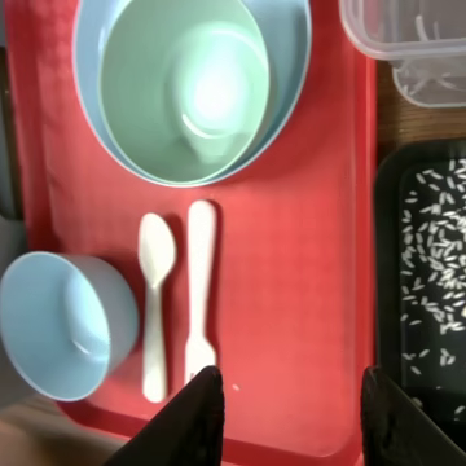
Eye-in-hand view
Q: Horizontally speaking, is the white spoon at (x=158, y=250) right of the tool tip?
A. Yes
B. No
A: B.
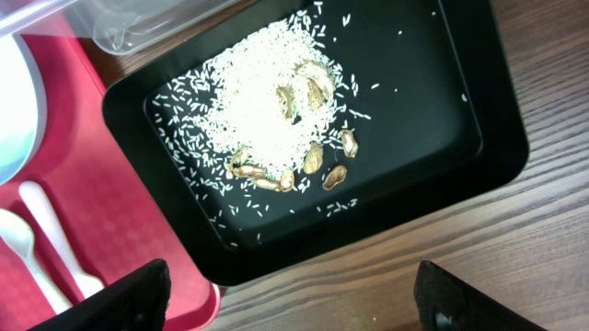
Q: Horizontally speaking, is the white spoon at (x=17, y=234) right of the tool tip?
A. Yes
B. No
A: B.
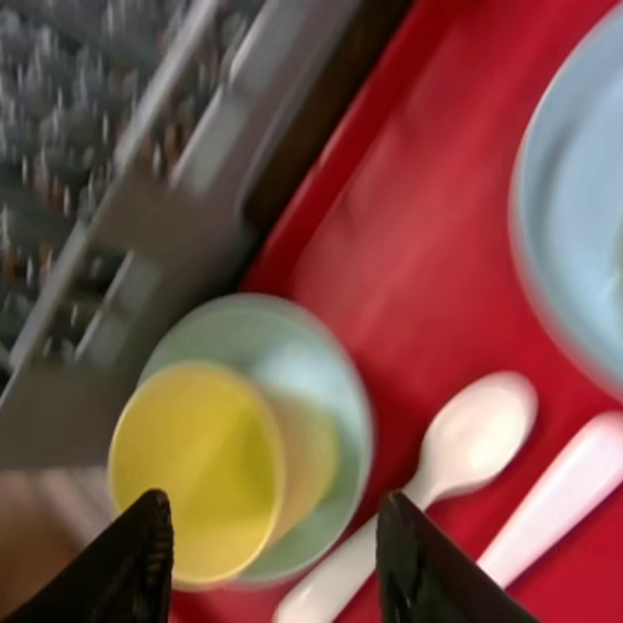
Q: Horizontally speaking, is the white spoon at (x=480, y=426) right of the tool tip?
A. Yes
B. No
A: A.
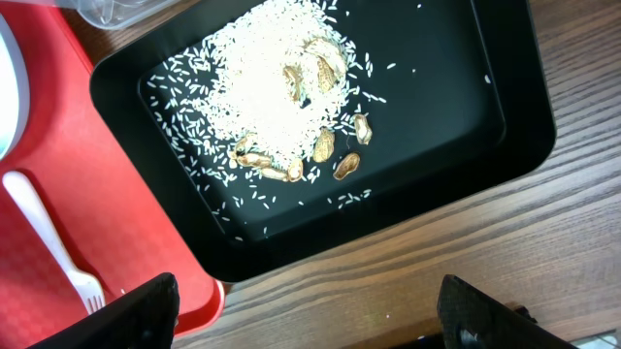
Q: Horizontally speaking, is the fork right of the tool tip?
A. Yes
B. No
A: B.
